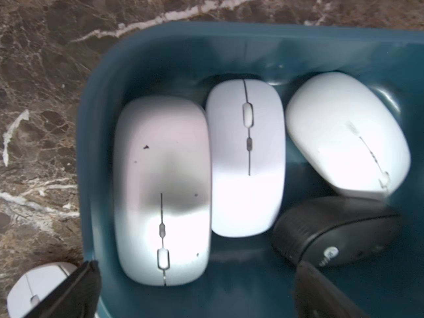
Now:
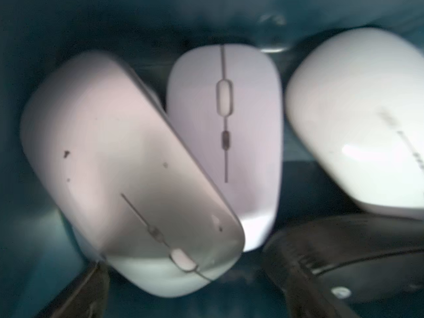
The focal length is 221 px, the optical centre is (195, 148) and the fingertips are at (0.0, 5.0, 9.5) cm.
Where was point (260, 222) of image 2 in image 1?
[271, 208]
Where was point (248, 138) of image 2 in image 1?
[263, 143]
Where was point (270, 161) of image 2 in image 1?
[278, 160]
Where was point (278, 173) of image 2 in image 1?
[283, 168]
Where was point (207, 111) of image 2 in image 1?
[236, 123]
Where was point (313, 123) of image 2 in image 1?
[304, 133]
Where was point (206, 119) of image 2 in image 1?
[236, 129]
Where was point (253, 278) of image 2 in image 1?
[262, 257]
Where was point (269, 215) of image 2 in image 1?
[277, 201]
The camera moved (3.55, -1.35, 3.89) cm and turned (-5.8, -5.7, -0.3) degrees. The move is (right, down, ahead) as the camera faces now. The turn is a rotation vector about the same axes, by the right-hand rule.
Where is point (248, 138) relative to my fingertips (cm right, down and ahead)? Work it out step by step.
In image 1: (263, 143)
Lens distortion: small
Without the rotation = (263, 143) rotated by (5.8, 5.7, 0.3) degrees = (289, 120)
Shift in x = 289 - 248 = 41 px
Pixels from centre = 289 - 195 = 94 px
Depth = (focal length * move right - pixels from centre * move ahead) / shift = (221 * 3.55 - 94 * 3.89) / 41 = (784.55 - 365.66) / 41 = 418.89 / 41 = 10.2 cm
Right of the camera = (x - centre x) * depth / focal length = (248 - 195) * 10.2 / 221 = 2.4 cm
Down from the camera = (y - centre y) * depth / focal length = (138 - 148) * 10.2 / 221 = -0.5 cm
Offset = (right, down, depth) - fingertips = (2.4, -0.5, 10.2) - (0.0, 5.0, 9.5) = (2.4, -5.5, 0.7) cm
Between the fingers? no
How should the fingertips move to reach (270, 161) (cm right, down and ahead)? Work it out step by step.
In image 1: (278, 160)
Lens distortion: small
Without the rotation = (278, 160) rotated by (5.8, 5.7, 0.3) degrees = (304, 138)
Shift in x = 304 - 270 = 34 px
Pixels from centre = 304 - 195 = 109 px
Depth = (focal length * move right - pixels from centre * move ahead) / shift = (221 * 3.55 - 109 * 3.89) / 34 = (784.55 - 424.01) / 34 = 360.54 / 34 = 10.6 cm
Right of the camera = (x - centre x) * depth / focal length = (270 - 195) * 10.6 / 221 = 3.6 cm
Down from the camera = (y - centre y) * depth / focal length = (161 - 148) * 10.6 / 221 = 0.6 cm
Offset = (right, down, depth) - fingertips = (3.6, 0.6, 10.6) - (0.0, 5.0, 9.5) = (3.6, -4.4, 1.1) cm
Between the fingers? no
